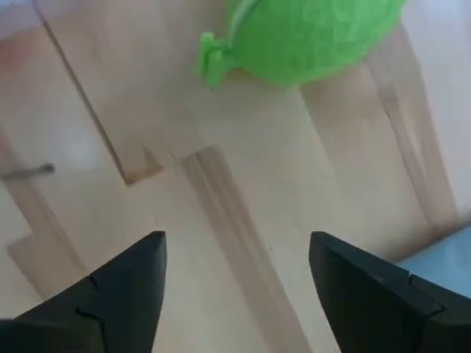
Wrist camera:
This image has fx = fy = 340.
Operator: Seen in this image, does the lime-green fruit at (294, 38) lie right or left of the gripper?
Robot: right
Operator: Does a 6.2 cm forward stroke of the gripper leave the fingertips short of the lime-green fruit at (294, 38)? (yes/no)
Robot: no
